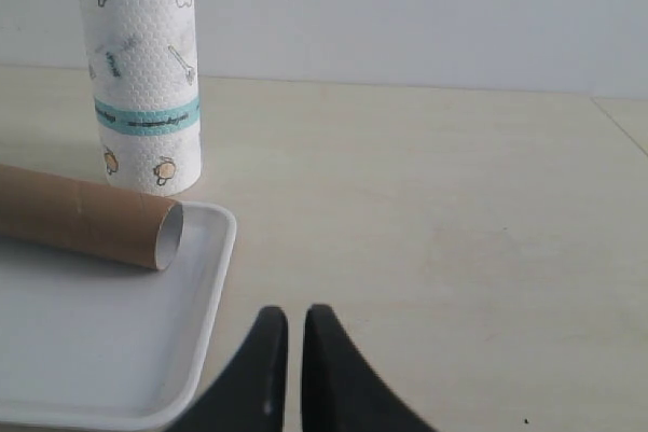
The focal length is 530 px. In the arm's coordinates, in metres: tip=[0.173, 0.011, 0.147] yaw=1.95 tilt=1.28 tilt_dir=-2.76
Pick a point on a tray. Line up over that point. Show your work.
Tray: at (190, 365)
Spot straight below the gripper: below the picture
Offset right in the picture ≈ -0.059 m
Offset up in the picture ≈ 0.113 m
Picture right, in the arm's axes = (cos(yaw), sin(yaw)) = (cos(1.95), sin(1.95)) = (-0.370, 0.929)
Picture up, in the arm's axes = (-sin(yaw), cos(yaw)) = (-0.929, -0.370)
Move = offset right * picture right + offset up * picture up = -0.059 * (-0.370, 0.929) + 0.113 * (-0.929, -0.370) = (-0.083, -0.097) m
Target = tip + move = (0.173, 0.011) + (-0.083, -0.097) = (0.090, -0.086) m
Distance to move = sqrt((-0.083)^2 + (-0.097)^2) = 0.128 m
Already lined up (within 0.02 m)? 0.128 >= 0.02, so no
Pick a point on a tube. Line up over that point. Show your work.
Tube: at (67, 210)
Spot straight below the gripper: below the picture
Offset right in the picture ≈ -0.151 m
Offset up in the picture ≈ 0.204 m
Picture right, in the arm's axes = (cos(yaw), sin(yaw)) = (cos(1.95), sin(1.95)) = (-0.370, 0.929)
Picture up, in the arm's axes = (-sin(yaw), cos(yaw)) = (-0.929, -0.370)
Move = offset right * picture right + offset up * picture up = -0.151 * (-0.370, 0.929) + 0.204 * (-0.929, -0.370) = (-0.134, -0.216) m
Target = tip + move = (0.173, 0.011) + (-0.134, -0.216) = (0.039, -0.205) m
Distance to move = sqrt((-0.134)^2 + (-0.216)^2) = 0.254 m
Already lined up (within 0.02 m)? 0.254 >= 0.02, so no
